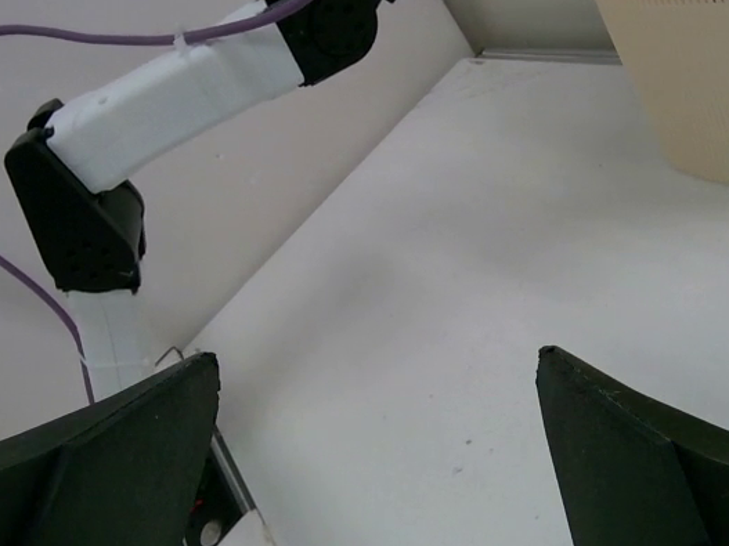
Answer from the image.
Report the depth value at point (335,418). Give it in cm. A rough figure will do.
Depth: 60 centimetres.
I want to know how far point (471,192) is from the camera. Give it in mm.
Looks like 710 millimetres.
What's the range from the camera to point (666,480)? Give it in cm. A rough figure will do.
Roughly 7 centimetres from the viewpoint.
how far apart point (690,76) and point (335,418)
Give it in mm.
466 millimetres or so.
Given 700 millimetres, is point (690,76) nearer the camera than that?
yes
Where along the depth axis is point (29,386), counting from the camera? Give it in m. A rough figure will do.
Roughly 0.82 metres.
